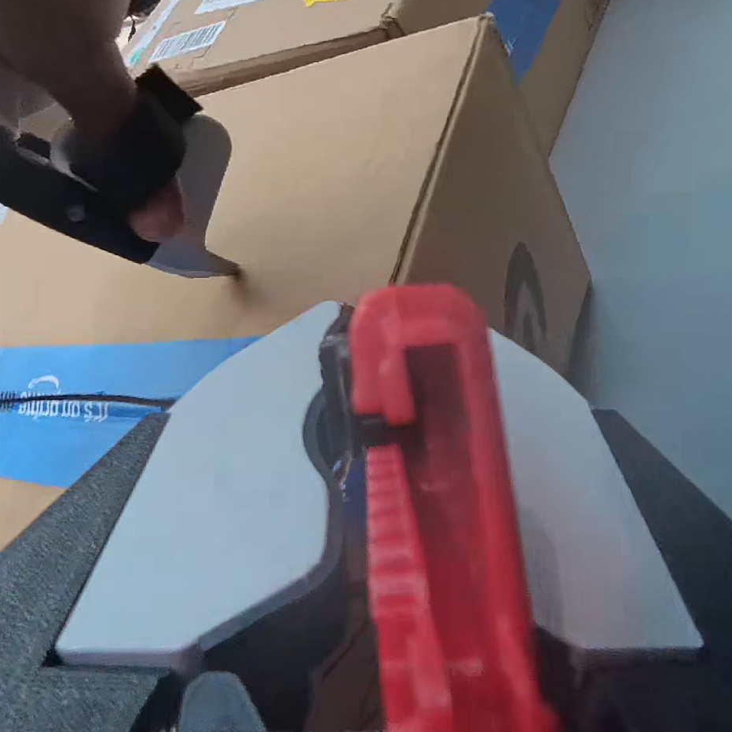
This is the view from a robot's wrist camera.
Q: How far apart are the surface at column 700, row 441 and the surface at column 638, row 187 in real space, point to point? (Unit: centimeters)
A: 20.1 cm
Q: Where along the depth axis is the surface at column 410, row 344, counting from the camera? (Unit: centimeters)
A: 7.4 cm
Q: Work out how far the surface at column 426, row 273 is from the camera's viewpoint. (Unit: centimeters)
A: 23.7 cm
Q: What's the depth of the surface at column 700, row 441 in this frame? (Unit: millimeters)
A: 350 mm
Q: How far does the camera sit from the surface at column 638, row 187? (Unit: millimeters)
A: 453 mm
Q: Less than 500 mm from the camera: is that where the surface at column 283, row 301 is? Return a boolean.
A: true
